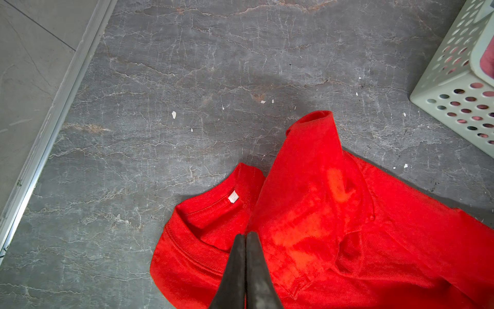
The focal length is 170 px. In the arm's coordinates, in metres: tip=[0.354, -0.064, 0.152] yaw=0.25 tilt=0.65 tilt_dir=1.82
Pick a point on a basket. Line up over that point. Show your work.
Basket: pixel (441, 85)
Going straight down, the gripper lands at: (245, 209)
Error right in the picture ≈ 0.232 m
Error up in the picture ≈ 0.136 m
Picture right, in the arm's axes = (cos(yaw), sin(yaw)) = (cos(0.25), sin(0.25)) = (0.969, 0.247)
Picture up, in the arm's axes = (-sin(yaw), cos(yaw)) = (-0.247, 0.969)
Move = error right × picture right + error up × picture up = 0.232 × (0.969, 0.247) + 0.136 × (-0.247, 0.969) = (0.191, 0.189) m
New position = tip + move = (0.354, -0.064) + (0.191, 0.189) = (0.545, 0.125) m
Length of the move = √(0.191² + 0.189²) = 0.269 m
Already lined up (within 0.02 m)? 0.269 ≥ 0.02, so no
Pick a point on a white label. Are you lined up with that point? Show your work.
White label: pixel (234, 196)
Going straight down, the gripper lands at: (245, 209)
Error right in the picture ≈ -0.015 m
Error up in the picture ≈ 0.014 m
Picture right, in the arm's axes = (cos(yaw), sin(yaw)) = (cos(0.25), sin(0.25)) = (0.969, 0.247)
Picture up, in the arm's axes = (-sin(yaw), cos(yaw)) = (-0.247, 0.969)
Move = error right × picture right + error up × picture up = -0.015 × (0.969, 0.247) + 0.014 × (-0.247, 0.969) = (-0.018, 0.010) m
New position = tip + move = (0.354, -0.064) + (-0.018, 0.010) = (0.336, -0.054) m
Length of the move = √((-0.018)² + 0.010²) = 0.021 m
Lined up (within 0.02 m)? 0.021 ≥ 0.02, so no
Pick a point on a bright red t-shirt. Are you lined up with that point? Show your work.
Bright red t-shirt: pixel (364, 245)
Going straight down, the gripper lands at: (245, 209)
Error right in the picture ≈ 0.149 m
Error up in the picture ≈ -0.041 m
Picture right, in the arm's axes = (cos(yaw), sin(yaw)) = (cos(0.25), sin(0.25)) = (0.969, 0.247)
Picture up, in the arm's axes = (-sin(yaw), cos(yaw)) = (-0.247, 0.969)
Move = error right × picture right + error up × picture up = 0.149 × (0.969, 0.247) + (-0.041) × (-0.247, 0.969) = (0.155, -0.003) m
New position = tip + move = (0.354, -0.064) + (0.155, -0.003) = (0.509, -0.067) m
Length of the move = √(0.155² + (-0.003)²) = 0.155 m
Lined up (within 0.02 m)? 0.155 ≥ 0.02, so no
